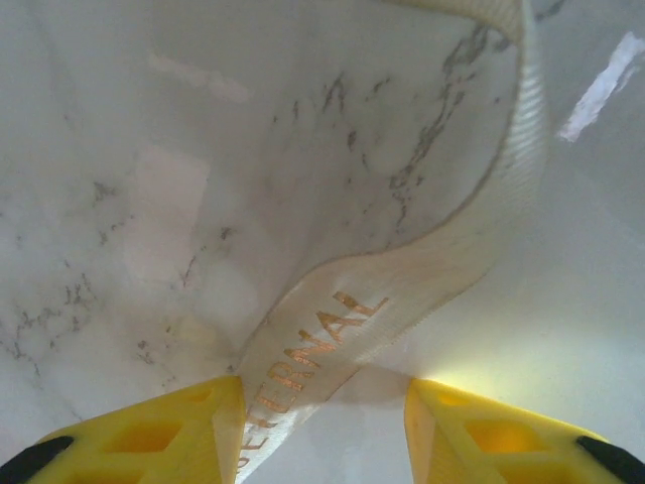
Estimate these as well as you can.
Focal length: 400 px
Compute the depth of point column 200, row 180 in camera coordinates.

About 2.7 inches.

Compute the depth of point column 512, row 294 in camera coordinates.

About 2.9 inches.

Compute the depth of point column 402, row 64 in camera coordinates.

About 2.1 inches.

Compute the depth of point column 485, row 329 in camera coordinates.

About 3.1 inches.

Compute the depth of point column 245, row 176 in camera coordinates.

About 2.6 inches.

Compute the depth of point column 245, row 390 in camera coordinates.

About 3.8 inches.

